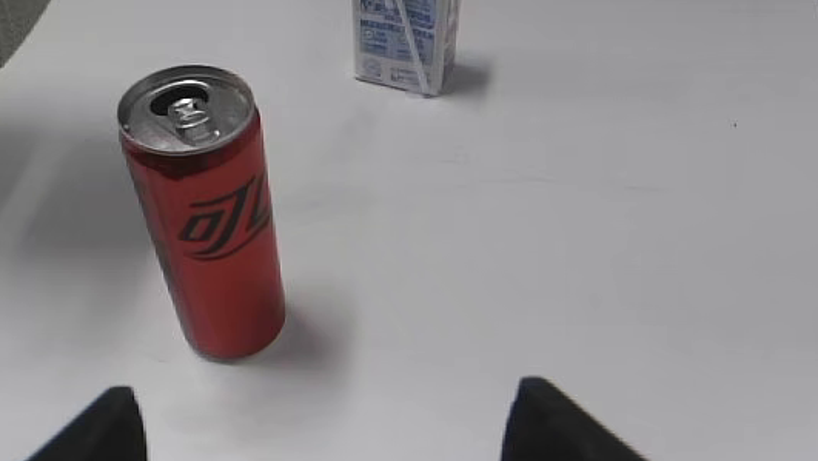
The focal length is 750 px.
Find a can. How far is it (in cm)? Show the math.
Position in the image: (188, 117)
Opposite edges: (147, 220), (270, 204)
Apparent size = √((270 - 147)² + (220 - 204)²) = 124 px
True size ≈ 5.2 cm
Depth = focal length · true size / apparent size = 750 · 5.2 / 124 = 31.5 cm
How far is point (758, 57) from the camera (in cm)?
51.7
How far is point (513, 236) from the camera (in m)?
0.427
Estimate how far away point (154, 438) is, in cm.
35.9
